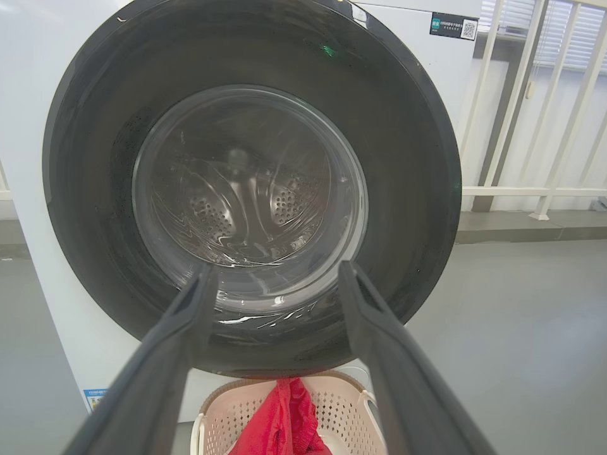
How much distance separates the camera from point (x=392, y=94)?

31.7 centimetres

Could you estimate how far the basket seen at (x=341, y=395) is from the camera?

57.0 centimetres

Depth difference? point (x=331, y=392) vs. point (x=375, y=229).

16.7 centimetres

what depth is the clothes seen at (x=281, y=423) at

45.1 centimetres

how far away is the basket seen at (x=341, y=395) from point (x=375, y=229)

34.6 centimetres

